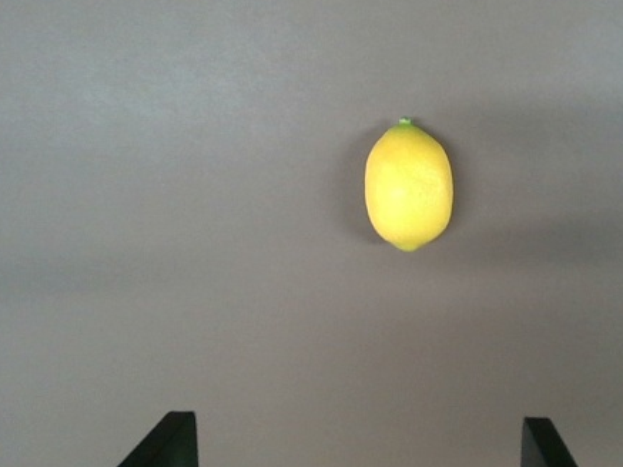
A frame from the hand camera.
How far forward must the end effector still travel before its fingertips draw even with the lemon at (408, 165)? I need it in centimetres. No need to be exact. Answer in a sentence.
The axial distance from the jaws to the lemon at (408, 165) is 22 centimetres.

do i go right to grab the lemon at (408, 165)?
Yes.

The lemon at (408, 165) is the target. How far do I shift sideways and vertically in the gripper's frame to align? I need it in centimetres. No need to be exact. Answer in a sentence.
To line the gripper up with the lemon at (408, 165) in its own frame, it should move 2 centimetres to the right and 9 centimetres up.

